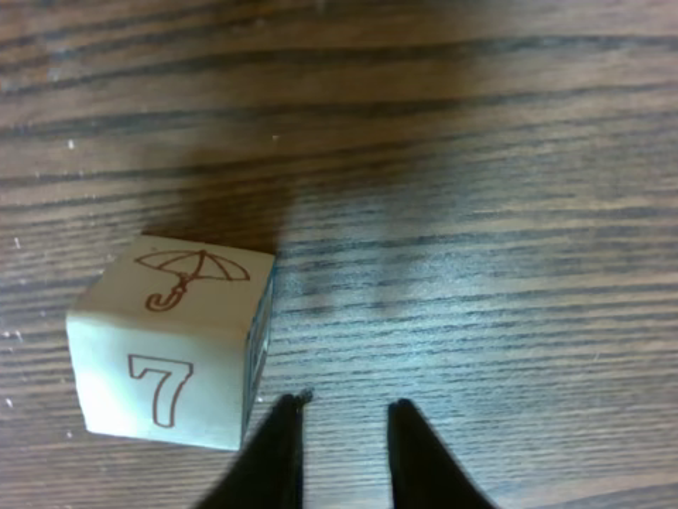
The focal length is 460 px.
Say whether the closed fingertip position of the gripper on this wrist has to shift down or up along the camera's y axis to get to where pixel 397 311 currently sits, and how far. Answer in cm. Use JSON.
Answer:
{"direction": "up", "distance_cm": 2.1}

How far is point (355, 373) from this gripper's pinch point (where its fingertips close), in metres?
0.026

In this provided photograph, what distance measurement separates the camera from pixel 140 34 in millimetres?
83

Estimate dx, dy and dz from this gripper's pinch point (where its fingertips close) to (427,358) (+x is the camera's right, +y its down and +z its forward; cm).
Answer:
(1.9, -0.8, 2.2)

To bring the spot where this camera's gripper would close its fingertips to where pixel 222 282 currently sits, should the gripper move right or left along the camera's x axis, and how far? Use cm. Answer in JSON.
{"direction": "left", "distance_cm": 2.7}

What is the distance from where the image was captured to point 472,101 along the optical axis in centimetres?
8.5

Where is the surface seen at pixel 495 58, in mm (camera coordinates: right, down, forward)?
(28, -36, 82)

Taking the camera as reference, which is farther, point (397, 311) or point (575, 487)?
point (575, 487)

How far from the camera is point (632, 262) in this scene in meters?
0.100

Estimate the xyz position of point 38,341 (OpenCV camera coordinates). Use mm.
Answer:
(-77, 22, 121)

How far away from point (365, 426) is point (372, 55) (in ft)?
0.320

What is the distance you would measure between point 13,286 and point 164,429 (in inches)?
2.23

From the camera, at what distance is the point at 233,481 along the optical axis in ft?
0.203

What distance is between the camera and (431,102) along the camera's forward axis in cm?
8.6

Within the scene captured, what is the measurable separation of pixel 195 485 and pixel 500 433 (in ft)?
0.317

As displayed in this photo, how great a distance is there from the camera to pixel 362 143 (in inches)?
3.57

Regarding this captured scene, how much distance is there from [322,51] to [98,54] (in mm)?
41

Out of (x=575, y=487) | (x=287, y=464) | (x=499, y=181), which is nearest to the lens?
(x=287, y=464)

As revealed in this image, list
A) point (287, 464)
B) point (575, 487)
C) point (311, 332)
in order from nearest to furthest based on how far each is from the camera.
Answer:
point (287, 464) < point (311, 332) < point (575, 487)

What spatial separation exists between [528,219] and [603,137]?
0.070 feet

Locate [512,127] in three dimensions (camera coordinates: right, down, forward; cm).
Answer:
(3.4, -2.5, 8.7)

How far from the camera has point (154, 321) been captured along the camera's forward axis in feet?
0.262

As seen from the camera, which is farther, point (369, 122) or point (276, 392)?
point (276, 392)

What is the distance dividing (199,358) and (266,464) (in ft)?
0.078

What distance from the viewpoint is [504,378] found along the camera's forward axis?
0.390 ft

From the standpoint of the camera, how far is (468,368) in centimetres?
11.8

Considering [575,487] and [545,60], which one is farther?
[575,487]
